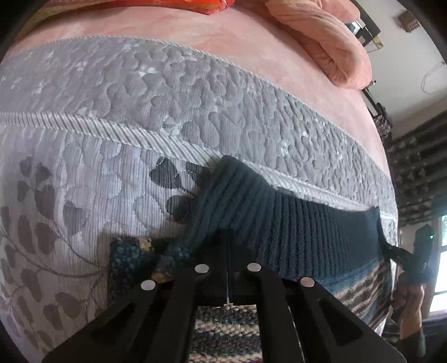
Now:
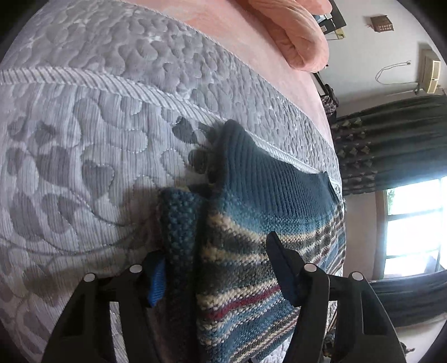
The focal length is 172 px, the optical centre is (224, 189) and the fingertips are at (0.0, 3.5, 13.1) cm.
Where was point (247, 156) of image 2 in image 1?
[242, 202]
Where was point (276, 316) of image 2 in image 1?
out of view
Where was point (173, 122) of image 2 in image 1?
[153, 164]
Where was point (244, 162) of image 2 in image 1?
[232, 211]
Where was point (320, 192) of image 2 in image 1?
[365, 235]
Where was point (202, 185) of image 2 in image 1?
[168, 239]
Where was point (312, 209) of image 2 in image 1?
[346, 261]
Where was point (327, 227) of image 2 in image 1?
[368, 280]
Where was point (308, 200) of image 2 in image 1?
[343, 250]
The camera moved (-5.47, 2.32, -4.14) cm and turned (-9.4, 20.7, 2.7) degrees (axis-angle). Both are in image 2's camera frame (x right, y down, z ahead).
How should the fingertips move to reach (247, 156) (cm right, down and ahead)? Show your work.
In image 1: (242, 202)
Lens distortion: small
With the camera's turn undone = (242, 202) rotated by (9.4, -20.7, -2.7) degrees = (179, 174)
Parallax in x = 179 - 247 = -68 px
Pixels from centre = 179 - 224 = -45 px
Depth = (focal length * move right - pixels from centre * move ahead) / parallax = (172 * (-5.47) - (-45) * (-4.14)) / (-68) = (-940.84 - 186.3) / (-68) = -1127.14 / (-68) = 16.6 cm
Right of the camera = (x - centre x) * depth / focal length = (247 - 224) * 16.6 / 172 = 2.2 cm
Down from the camera = (y - centre y) * depth / focal length = (156 - 189) * 16.6 / 172 = -3.2 cm
From the fingertips = (right, down, depth) - fingertips = (2.2, -3.2, 16.6) - (0.0, 3.5, 13.1) = (2.2, -6.7, 3.5) cm
Between the fingers? no
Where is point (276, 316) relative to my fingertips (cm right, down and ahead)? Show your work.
In image 1: out of view, so can't triangulate
Depth ≈ 14.7 cm
Right of the camera ≈ 5.9 cm
Down from the camera ≈ 14.3 cm
From the fingertips = (right, down, depth) - fingertips = (5.9, 14.3, 14.7) - (0.0, 3.5, 13.1) = (5.9, 10.8, 1.6) cm
Between the fingers? no
